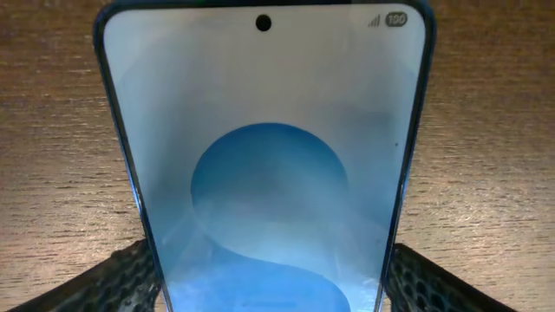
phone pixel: [265, 157]
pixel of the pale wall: not in frame
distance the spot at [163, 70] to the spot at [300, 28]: 3 cm
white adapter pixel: not in frame
